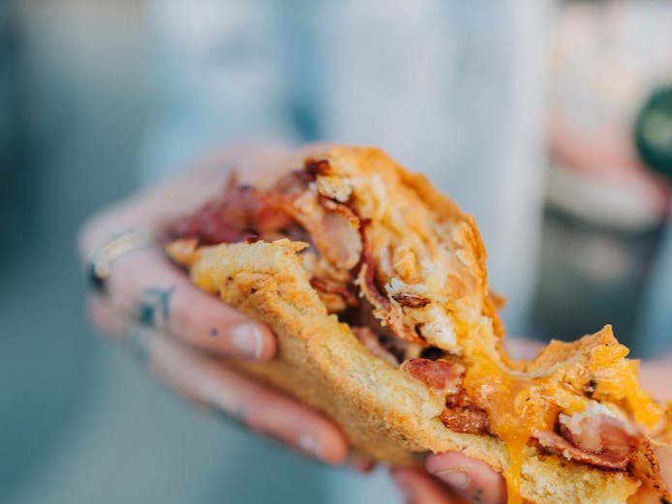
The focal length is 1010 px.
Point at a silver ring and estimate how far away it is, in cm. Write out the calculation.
Position in the image: (113, 254)
Opposite edges: (87, 279), (145, 229)
Span in the image = sqrt((145 - 87)**2 + (279 - 229)**2) = 77 px
True span ~ 2.0 cm
Depth = focal length * true span / span in the image = 1010 * 2.0 / 77 = 26.2 cm
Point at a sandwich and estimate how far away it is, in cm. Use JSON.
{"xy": [422, 339], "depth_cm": 21.3}
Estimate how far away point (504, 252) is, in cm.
37.5
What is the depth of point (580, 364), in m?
0.206
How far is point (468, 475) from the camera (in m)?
0.212
